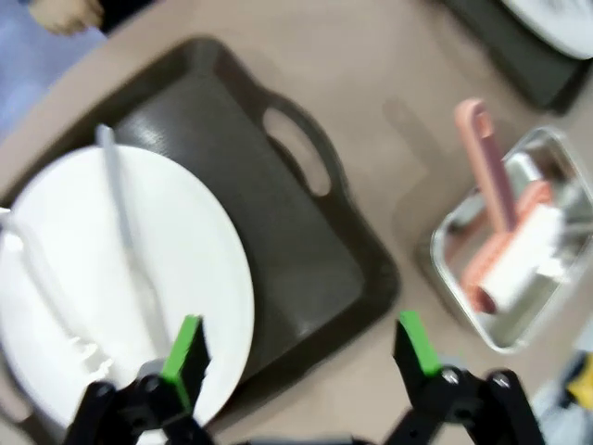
Question: Tell me the distance between the camera and the point at x=256, y=31. A rough figure will do. Reply in plain English.
Answer: The camera is 11 inches from the point at x=256, y=31.

Question: How far is the point at x=300, y=158 from me, looking through this camera? A rough figure will do. Reply in plain English.
Answer: Roughly 11 inches from the viewpoint.

Question: Camera-to-point at x=498, y=282 range? A rough figure will do. Reply in plain English.
Answer: Somewhere near 9 inches.

